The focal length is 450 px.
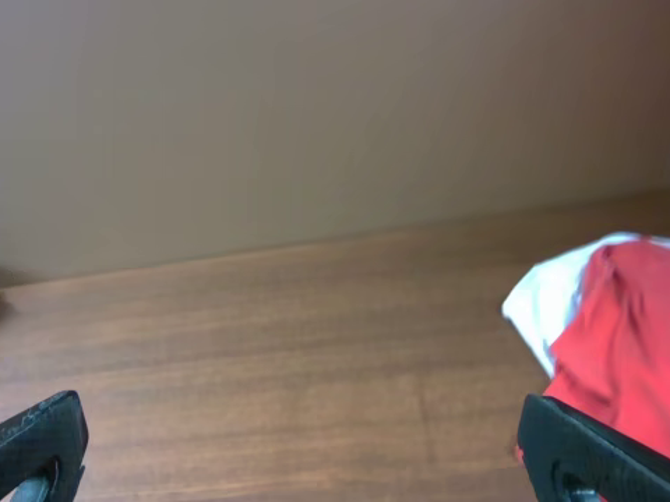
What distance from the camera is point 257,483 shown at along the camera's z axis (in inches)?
12.53

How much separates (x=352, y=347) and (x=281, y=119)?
0.297 metres

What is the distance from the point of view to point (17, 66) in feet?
1.649

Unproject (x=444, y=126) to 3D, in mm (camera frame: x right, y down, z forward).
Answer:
(138, -158, 580)

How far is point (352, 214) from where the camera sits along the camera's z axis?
0.634 m

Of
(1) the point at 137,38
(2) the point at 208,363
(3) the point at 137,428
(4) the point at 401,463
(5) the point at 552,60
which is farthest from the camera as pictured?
(5) the point at 552,60

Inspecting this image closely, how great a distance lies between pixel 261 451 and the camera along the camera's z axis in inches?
13.48

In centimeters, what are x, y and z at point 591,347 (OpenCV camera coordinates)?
(20.4, 7.7, 36.9)

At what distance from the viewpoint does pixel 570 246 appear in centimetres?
55.2

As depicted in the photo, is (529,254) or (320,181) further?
(320,181)

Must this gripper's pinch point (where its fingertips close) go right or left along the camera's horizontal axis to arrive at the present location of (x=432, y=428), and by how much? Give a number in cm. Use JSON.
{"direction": "right", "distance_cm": 7.8}

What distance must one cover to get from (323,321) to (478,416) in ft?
0.611

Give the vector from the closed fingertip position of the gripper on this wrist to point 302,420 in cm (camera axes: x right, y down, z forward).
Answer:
(-2.2, 10.2, 27.0)

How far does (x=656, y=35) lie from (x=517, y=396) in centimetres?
46.9

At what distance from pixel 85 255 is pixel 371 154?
434 mm

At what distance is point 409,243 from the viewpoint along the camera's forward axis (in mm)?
613

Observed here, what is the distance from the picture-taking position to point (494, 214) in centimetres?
65.0

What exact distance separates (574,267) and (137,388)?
1.538ft

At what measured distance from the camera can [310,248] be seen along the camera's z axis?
0.635 m

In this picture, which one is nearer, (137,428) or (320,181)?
(137,428)

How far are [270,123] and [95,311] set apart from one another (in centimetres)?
32.5

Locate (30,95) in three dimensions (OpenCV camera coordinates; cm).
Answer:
(-36.6, -18.7, 52.0)

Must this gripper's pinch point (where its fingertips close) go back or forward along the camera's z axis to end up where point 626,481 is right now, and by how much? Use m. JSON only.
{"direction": "back", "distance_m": 0.026}

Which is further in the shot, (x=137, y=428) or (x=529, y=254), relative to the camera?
(x=529, y=254)

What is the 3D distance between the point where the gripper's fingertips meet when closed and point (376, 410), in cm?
28.8

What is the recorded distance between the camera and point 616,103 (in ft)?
1.905

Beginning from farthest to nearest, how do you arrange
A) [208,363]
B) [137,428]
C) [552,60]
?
[552,60] → [208,363] → [137,428]
